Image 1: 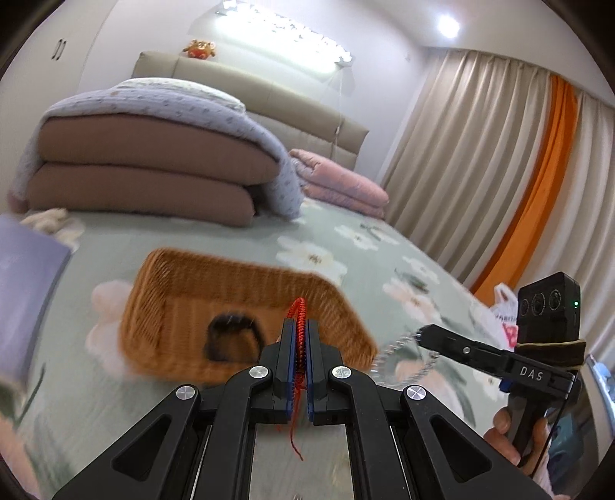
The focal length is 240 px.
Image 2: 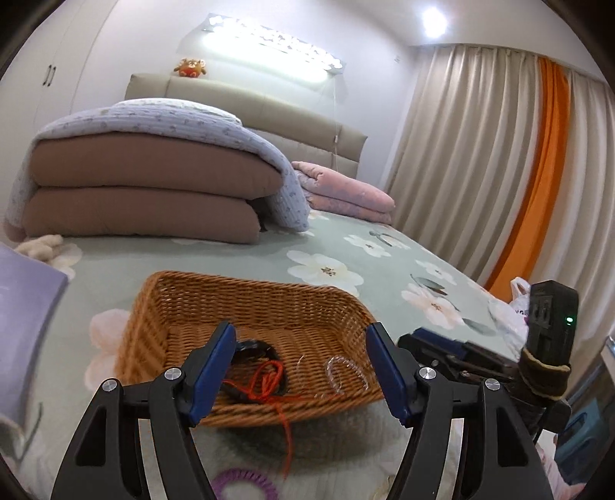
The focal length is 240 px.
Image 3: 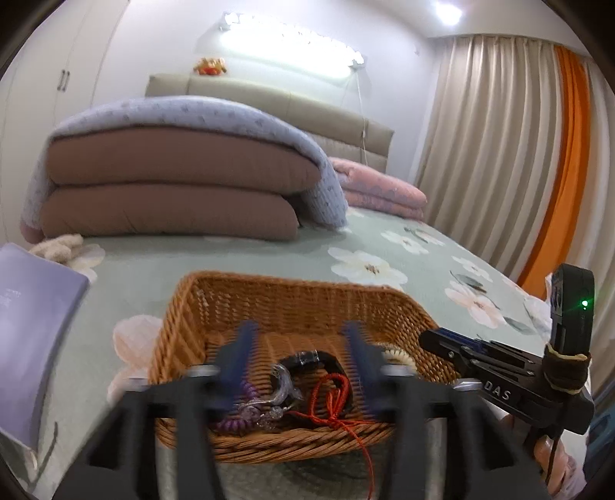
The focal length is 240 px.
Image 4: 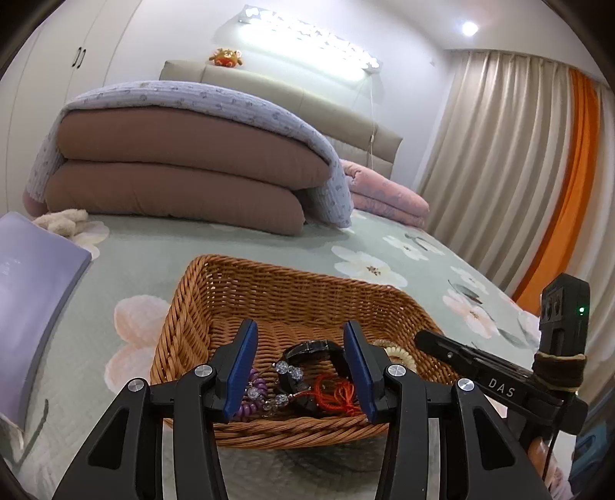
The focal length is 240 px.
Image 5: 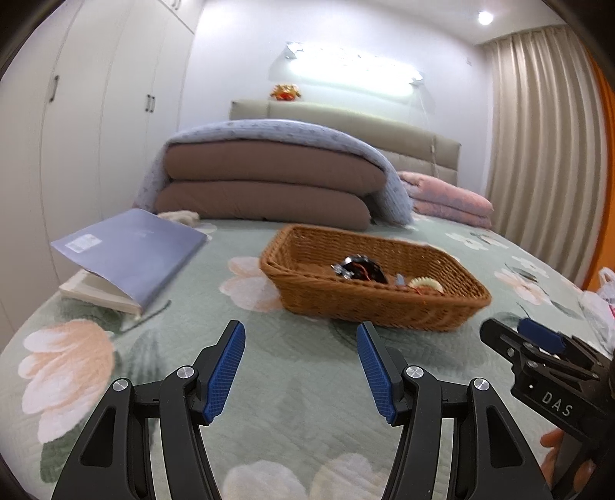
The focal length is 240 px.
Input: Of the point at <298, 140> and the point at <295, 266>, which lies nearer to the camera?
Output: the point at <295, 266>
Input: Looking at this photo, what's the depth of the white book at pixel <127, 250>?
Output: around 11.0 inches
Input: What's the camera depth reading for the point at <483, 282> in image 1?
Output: around 52.4 inches
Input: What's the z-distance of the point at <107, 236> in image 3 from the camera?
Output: around 14.2 inches
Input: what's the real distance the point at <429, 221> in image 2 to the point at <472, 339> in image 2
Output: around 60.2 inches
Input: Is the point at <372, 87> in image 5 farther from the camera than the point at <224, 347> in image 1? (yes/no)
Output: yes
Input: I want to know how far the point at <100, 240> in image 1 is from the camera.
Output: around 12.4 inches
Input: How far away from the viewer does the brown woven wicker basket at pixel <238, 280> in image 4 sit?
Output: around 9.9 inches
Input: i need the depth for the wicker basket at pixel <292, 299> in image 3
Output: around 10.6 inches
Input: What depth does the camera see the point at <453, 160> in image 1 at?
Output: around 59.2 inches
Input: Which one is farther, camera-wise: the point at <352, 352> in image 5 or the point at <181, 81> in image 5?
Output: the point at <181, 81> in image 5
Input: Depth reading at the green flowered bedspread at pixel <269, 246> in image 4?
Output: around 18.1 inches
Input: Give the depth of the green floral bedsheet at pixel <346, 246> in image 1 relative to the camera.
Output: around 30.8 inches
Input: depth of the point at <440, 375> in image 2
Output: around 2.8 inches
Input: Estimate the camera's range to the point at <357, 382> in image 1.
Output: around 2.9 inches
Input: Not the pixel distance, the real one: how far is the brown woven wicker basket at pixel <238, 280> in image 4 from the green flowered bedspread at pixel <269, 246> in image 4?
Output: around 8.5 inches
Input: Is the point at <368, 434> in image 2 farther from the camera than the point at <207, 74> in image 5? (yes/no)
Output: no
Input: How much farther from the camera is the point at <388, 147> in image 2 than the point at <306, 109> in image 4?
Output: 29.9 inches
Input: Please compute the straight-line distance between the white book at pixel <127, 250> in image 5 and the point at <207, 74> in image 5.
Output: around 78.2 inches
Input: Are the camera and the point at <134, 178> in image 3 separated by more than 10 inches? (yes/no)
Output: yes
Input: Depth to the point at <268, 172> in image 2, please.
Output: around 21.2 inches
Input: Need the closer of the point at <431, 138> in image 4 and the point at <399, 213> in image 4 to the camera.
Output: the point at <399, 213> in image 4
